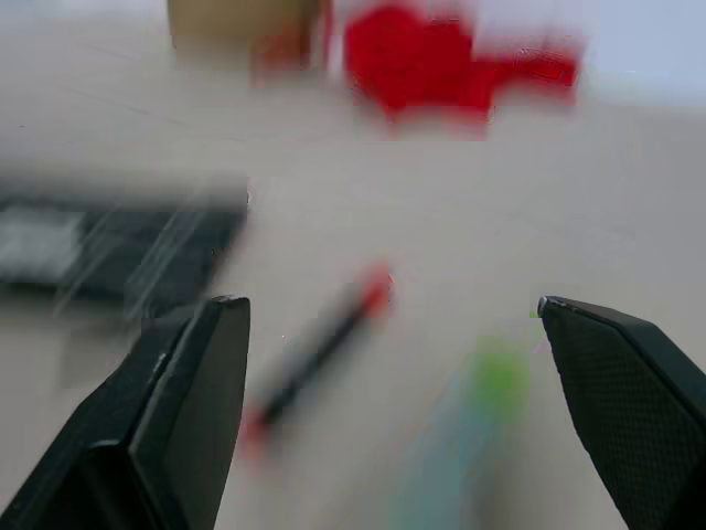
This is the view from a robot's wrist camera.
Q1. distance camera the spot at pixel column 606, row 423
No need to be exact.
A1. approximately 0.08 m

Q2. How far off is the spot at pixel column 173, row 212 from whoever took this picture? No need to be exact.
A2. approximately 0.29 m

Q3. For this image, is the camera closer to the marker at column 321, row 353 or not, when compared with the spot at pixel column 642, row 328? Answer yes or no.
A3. no

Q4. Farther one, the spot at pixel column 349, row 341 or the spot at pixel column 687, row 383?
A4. the spot at pixel column 349, row 341

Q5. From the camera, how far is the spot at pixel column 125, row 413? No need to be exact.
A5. approximately 0.06 m

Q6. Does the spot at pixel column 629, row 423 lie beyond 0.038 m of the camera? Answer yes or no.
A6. yes

